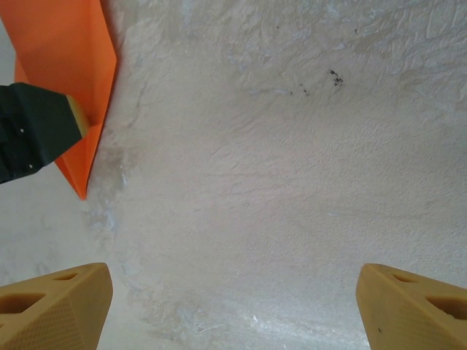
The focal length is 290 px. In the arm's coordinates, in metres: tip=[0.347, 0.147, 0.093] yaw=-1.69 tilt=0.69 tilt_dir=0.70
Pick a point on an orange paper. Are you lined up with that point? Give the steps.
Orange paper: at (60, 38)
Going straight down, the gripper lands at: (308, 231)
Gap right in the image: about -0.232 m
Gap up in the image: about 0.160 m
Image right, in the arm's axes = (cos(yaw), sin(yaw)) = (cos(-1.69), sin(-1.69)) = (-0.119, -0.993)
Image up, in the arm's axes = (-sin(yaw), cos(yaw)) = (0.993, -0.119)
Move = gap right * image right + gap up * image up = -0.232 * (-0.119, -0.993) + 0.160 * (0.993, -0.119) = (0.186, 0.211) m
Goal = tip + move = (0.347, 0.147) + (0.186, 0.211) = (0.533, 0.358) m
Distance to move = sqrt(0.186^2 + 0.211^2) = 0.281 m
Lined up (within 0.02 m)? 0.281 >= 0.02, so no
